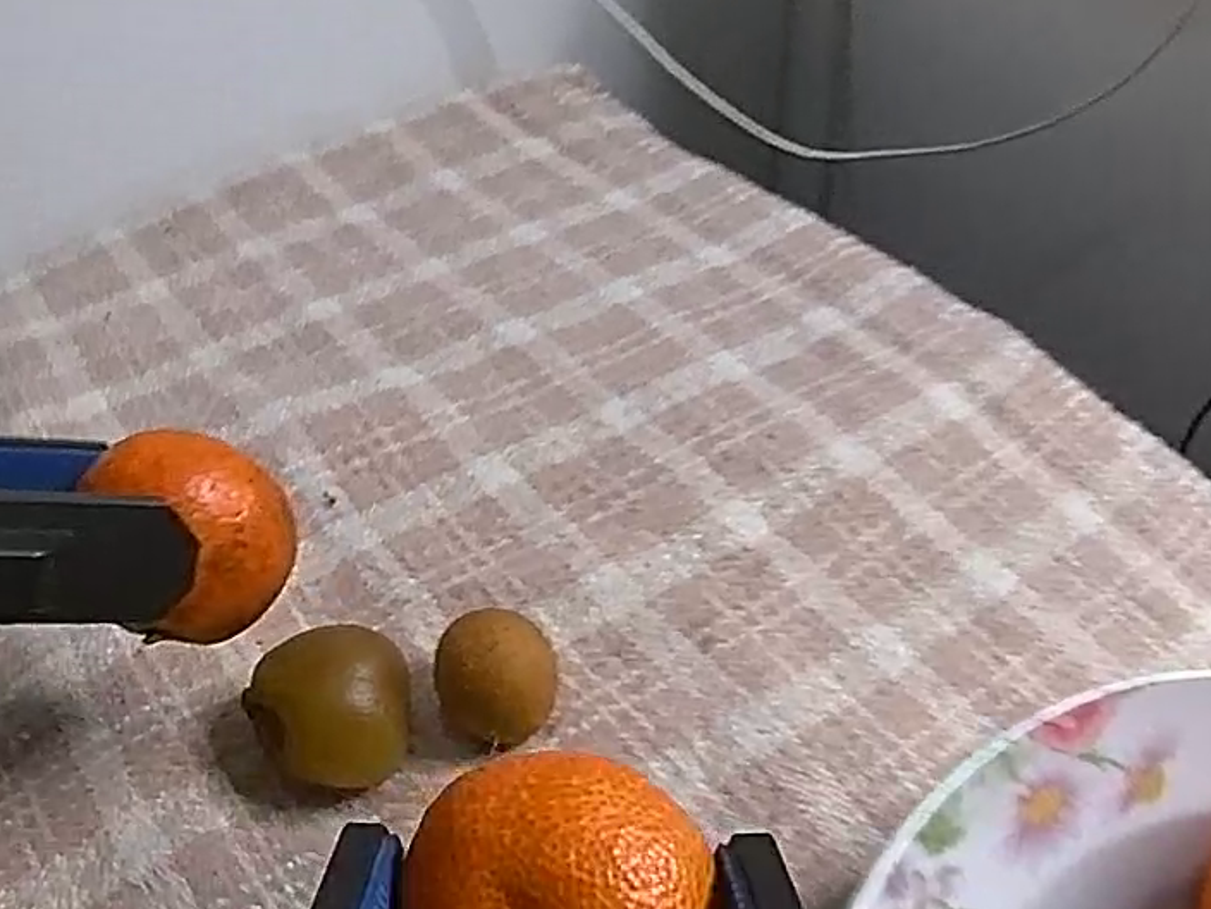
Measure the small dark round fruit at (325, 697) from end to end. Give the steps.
Physical size ~ 3.1 cm
Endpoints: (325, 625), (325, 787)
Size in pixels = 787 - 625 = 162 px
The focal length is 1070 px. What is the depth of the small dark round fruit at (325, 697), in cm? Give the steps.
Depth = focal length * physical size / size in pixels = 1070 * 3.1 / 162 = 20.5 cm
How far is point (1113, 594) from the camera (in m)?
0.235
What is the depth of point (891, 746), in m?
0.211
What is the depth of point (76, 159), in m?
0.344
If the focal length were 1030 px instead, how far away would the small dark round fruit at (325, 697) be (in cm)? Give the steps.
Depth = focal length * physical size / size in pixels = 1030 * 3.1 / 162 = 19.7 cm
